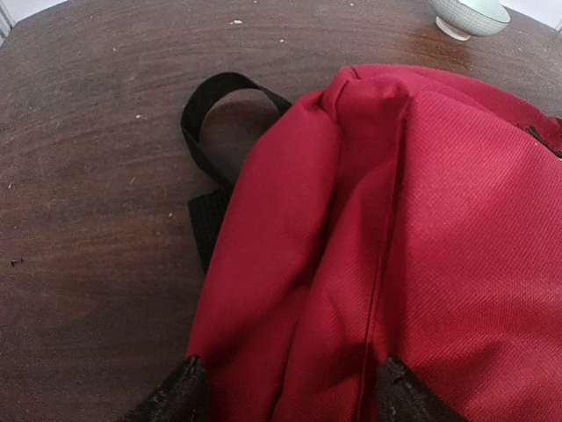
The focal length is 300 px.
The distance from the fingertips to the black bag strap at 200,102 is 187 mm.
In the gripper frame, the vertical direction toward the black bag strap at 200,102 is up.
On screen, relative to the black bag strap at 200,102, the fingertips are lower.
